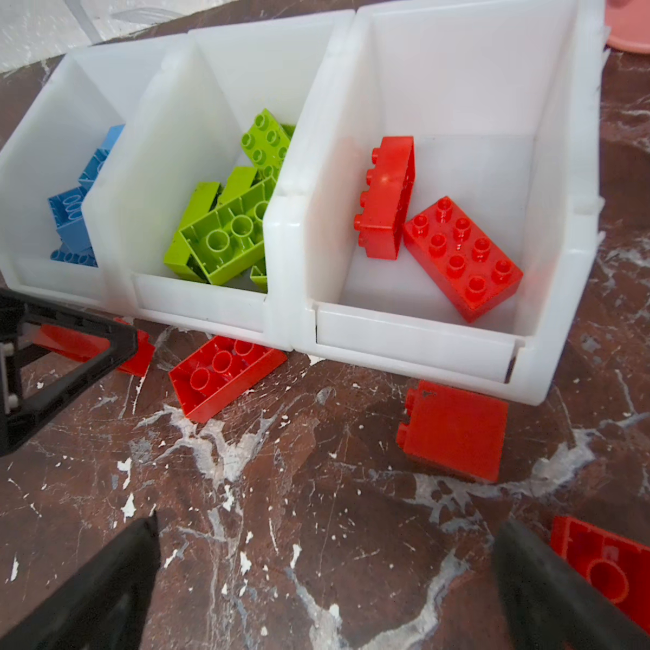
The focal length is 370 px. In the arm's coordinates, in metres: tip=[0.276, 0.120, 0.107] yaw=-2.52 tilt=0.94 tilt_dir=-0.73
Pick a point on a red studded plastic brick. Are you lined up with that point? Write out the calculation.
Red studded plastic brick: pixel (624, 567)
Where the gripper would land if lowered straight down: (373, 524)
Gap right in the image ≈ 0.097 m
Gap up in the image ≈ -0.013 m
Image right, in the arm's axes = (cos(yaw), sin(yaw)) = (cos(-2.52), sin(-2.52)) = (-0.813, -0.582)
Image up, in the arm's axes = (-sin(yaw), cos(yaw)) = (0.582, -0.813)
Move = gap right * image right + gap up * image up = 0.097 * (-0.813, -0.582) + (-0.013) * (0.582, -0.813) = (-0.086, -0.046) m
Target = tip + move = (0.276, 0.120) + (-0.086, -0.046) = (0.190, 0.074) m
Distance to move = sqrt((-0.086)^2 + (-0.046)^2) = 0.098 m
Lined up (within 0.02 m)? 0.098 >= 0.02, so no
